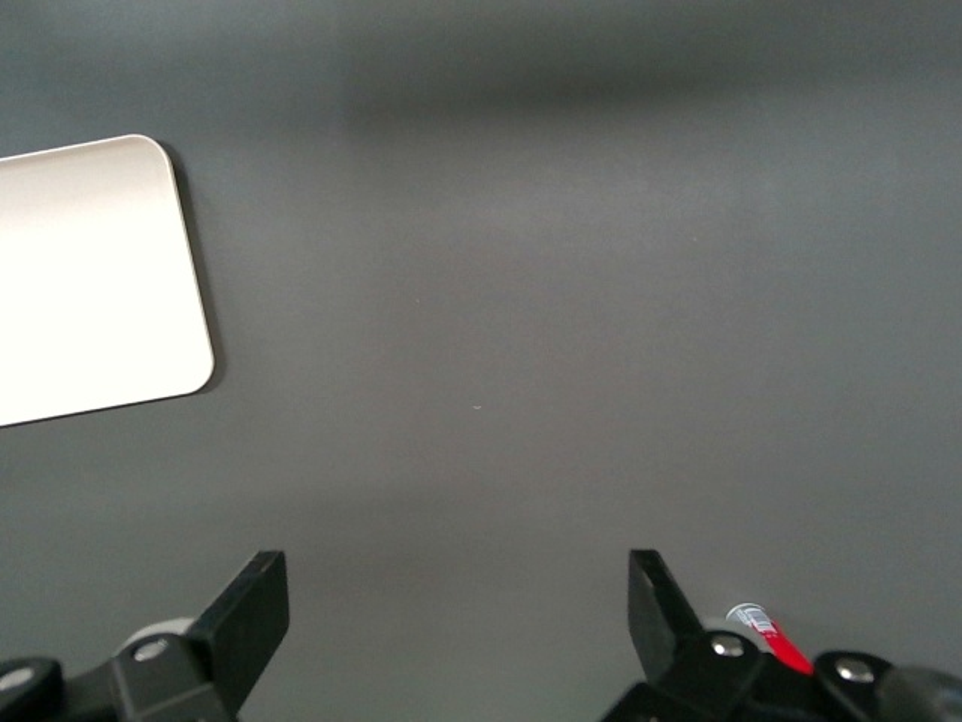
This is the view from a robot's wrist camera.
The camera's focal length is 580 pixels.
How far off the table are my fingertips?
0.460 meters
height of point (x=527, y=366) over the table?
0.000 meters
